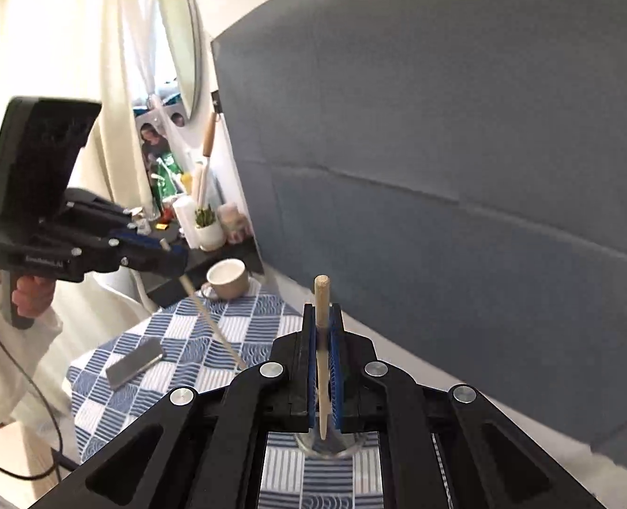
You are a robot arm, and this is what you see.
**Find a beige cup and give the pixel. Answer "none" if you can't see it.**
<227, 280>

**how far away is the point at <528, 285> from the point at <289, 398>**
Measured in 3D, the distance from the point at <289, 398> to the point at <528, 285> is 296 millimeters.

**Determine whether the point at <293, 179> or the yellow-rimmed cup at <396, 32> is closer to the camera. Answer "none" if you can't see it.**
none

